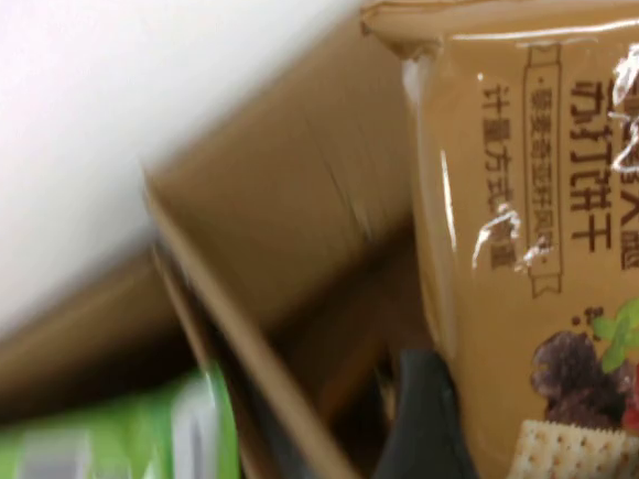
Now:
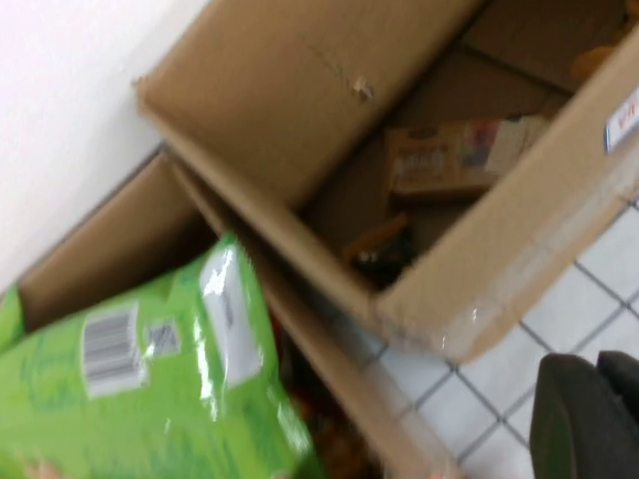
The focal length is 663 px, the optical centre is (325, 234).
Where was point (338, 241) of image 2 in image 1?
[306, 374]
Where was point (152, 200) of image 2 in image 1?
[123, 302]
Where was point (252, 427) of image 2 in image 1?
out of view
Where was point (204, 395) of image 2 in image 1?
out of view
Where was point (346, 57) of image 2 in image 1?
[357, 190]
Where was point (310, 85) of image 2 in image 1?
[315, 210]
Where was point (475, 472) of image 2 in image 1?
out of view
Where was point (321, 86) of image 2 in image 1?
[325, 213]
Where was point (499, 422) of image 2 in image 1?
out of view
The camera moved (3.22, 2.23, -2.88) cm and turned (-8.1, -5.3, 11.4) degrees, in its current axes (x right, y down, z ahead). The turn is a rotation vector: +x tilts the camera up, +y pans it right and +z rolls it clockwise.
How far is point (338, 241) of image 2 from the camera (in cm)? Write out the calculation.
Same point in image 1: (306, 374)
Lens distortion: small
With the camera's turn undone = (306, 374) rotated by (8.1, 5.3, -11.4) degrees = (385, 274)
Parallax in x = 385 − 338 = 47 px
Pixels from centre = 385 − 325 = 60 px
Depth = (focal length × move right − pixels from centre × move ahead) / parallax = (663 × 3.22 − 60 × (-2.88)) / 47 = (2134.86 − (-172.8)) / 47 = 2307.66 / 47 = 49.1 cm
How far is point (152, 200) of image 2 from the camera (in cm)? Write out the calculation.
Same point in image 1: (123, 302)
Lens distortion: small
With the camera's turn undone = (123, 302) rotated by (8.1, 5.3, -11.4) degrees = (197, 240)
Parallax in x = 197 − 152 = 45 px
Pixels from centre = 197 − 325 = -128 px
Depth = (focal length × move right − pixels from centre × move ahead) / parallax = (663 × 3.22 − (-128) × (-2.88)) / 45 = (2134.86 − 368.64) / 45 = 1766.22 / 45 = 39.2 cm
